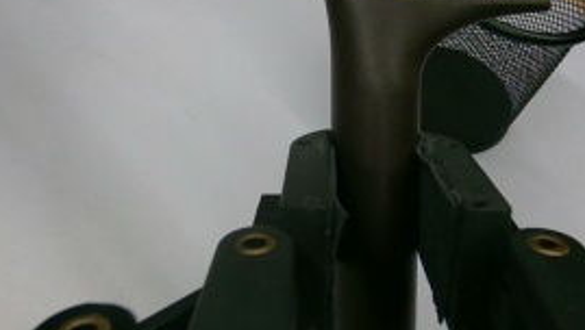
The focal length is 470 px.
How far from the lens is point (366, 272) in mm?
85

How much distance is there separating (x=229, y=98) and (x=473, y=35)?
140 mm

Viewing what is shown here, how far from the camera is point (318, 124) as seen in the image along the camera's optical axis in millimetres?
273

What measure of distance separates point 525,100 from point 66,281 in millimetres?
237

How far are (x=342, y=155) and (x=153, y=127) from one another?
19.9 cm

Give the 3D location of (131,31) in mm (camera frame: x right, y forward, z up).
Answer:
(-98, 296, 83)

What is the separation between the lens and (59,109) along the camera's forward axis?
10.32 inches

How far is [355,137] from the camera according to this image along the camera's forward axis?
0.266ft

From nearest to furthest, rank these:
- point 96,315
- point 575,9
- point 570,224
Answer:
point 96,315
point 575,9
point 570,224

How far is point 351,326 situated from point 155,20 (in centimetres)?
26.6

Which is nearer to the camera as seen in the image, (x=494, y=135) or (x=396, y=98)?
(x=396, y=98)

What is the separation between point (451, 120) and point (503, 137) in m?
0.052

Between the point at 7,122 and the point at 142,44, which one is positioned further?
the point at 142,44

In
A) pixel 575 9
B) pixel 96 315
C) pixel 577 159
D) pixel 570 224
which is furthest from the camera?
pixel 577 159

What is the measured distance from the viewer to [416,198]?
83mm

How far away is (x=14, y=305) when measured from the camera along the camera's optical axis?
0.693 feet

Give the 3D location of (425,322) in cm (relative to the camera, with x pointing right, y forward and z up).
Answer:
(6.3, 22.1, -7.4)

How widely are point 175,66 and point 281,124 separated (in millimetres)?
74

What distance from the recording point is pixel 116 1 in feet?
1.009

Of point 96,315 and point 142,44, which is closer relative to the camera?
point 96,315

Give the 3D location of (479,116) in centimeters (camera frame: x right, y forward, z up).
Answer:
(10.0, 24.4, 2.6)

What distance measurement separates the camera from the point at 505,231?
0.063 meters

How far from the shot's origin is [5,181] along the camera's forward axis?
239mm
